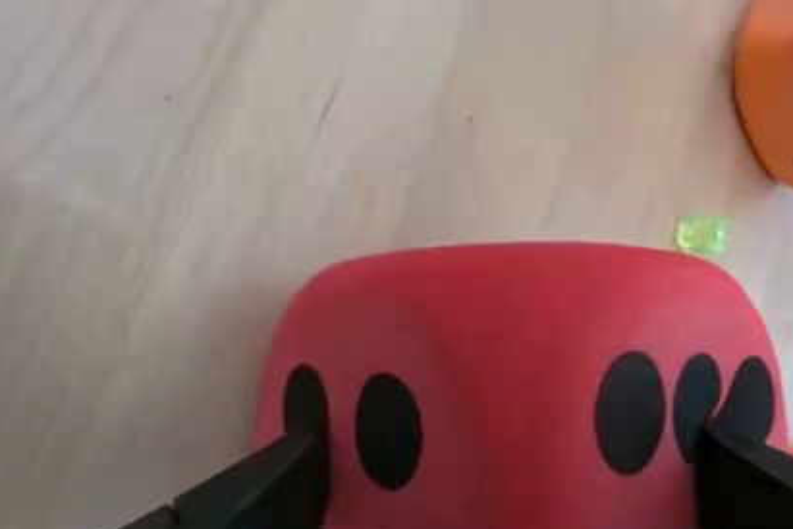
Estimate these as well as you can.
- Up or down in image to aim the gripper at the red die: Up
